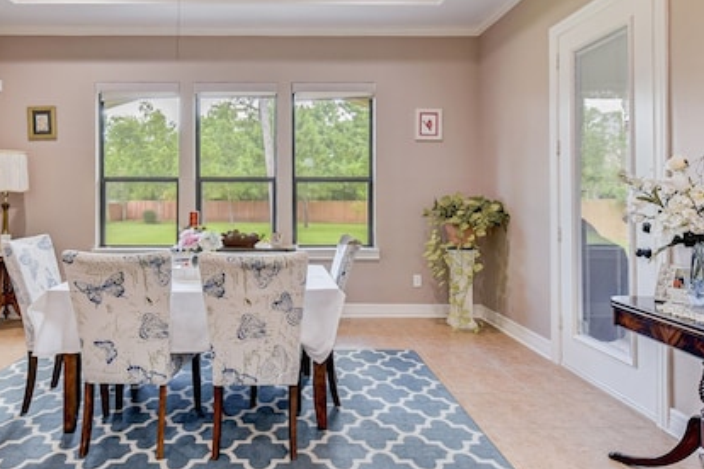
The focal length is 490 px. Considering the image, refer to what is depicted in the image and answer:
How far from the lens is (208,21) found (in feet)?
14.4

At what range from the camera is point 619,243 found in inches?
128

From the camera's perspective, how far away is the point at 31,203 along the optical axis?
4.50 meters

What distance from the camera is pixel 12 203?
447cm

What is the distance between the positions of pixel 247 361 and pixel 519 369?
7.22ft

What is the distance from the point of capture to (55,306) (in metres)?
2.32

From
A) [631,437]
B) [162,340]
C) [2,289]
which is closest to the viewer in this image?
[162,340]

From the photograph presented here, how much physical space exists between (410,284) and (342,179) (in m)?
1.26

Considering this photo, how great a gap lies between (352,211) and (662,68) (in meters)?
2.94

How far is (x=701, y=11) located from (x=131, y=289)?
2986 millimetres

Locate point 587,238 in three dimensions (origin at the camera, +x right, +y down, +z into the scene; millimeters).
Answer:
(1527, 4, 3549)

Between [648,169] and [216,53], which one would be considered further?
[216,53]

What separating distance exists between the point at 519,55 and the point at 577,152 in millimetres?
1163

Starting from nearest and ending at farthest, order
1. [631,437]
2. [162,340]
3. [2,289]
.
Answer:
[162,340] < [631,437] < [2,289]

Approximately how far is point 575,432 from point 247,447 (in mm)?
1695

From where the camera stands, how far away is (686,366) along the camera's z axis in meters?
2.78

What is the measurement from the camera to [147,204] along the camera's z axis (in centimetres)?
481

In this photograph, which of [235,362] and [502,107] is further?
[502,107]

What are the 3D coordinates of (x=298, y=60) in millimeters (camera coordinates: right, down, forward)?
(-558, -1778, 4811)

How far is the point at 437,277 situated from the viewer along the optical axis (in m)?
5.13

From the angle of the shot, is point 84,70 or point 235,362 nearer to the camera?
point 235,362

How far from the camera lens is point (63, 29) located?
14.3 feet

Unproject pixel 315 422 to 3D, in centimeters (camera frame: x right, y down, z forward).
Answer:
(-22, 101, 279)
